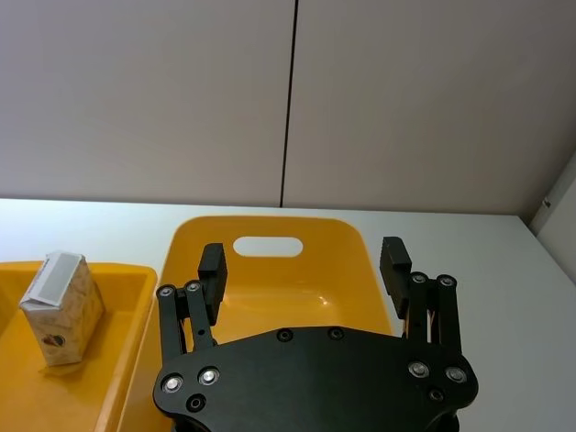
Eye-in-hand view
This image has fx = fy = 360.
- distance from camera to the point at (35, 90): 0.445 meters
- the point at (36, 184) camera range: 0.540 meters
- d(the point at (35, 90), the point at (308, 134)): 0.351 meters
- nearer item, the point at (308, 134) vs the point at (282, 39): The point at (282, 39)
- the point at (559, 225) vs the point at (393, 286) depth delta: 0.432 meters
